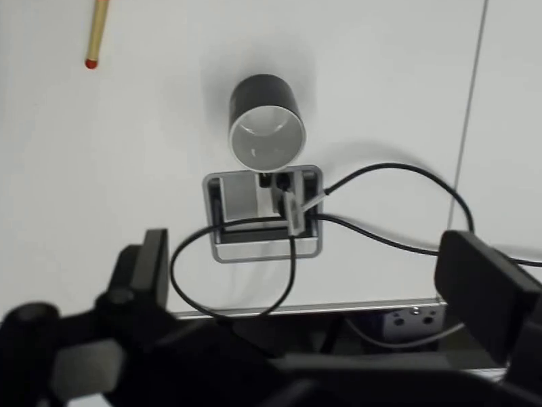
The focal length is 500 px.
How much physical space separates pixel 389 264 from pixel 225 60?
15.72 inches

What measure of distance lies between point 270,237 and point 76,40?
0.372 meters

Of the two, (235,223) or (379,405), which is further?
(235,223)

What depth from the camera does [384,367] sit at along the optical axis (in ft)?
0.336

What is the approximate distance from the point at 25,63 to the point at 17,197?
20.8cm

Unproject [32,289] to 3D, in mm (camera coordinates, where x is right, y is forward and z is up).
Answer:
(-390, 779, -143)

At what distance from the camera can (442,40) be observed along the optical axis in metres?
0.592

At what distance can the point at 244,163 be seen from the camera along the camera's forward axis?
557 millimetres

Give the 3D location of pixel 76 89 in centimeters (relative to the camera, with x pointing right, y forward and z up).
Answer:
(-24.4, 59.8, 14.4)

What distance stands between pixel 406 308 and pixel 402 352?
110 mm

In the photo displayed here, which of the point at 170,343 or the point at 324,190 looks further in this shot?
the point at 324,190

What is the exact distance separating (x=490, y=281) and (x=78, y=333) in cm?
10.7

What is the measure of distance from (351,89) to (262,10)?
14.5 centimetres

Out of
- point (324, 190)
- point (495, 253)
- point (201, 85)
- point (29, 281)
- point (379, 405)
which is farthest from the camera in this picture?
point (29, 281)

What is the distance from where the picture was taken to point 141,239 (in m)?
0.732

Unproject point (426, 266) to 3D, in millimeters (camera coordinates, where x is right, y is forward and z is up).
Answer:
(230, 784, -94)

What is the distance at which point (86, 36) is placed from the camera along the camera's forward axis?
1.844 ft

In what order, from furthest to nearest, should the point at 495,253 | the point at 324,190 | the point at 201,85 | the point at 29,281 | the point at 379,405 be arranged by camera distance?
the point at 29,281, the point at 324,190, the point at 201,85, the point at 495,253, the point at 379,405

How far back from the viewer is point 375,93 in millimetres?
622

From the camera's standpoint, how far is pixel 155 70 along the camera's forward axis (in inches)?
23.17

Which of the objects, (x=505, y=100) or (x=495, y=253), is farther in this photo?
(x=505, y=100)

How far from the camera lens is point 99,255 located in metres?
0.746

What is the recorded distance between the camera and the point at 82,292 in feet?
2.579
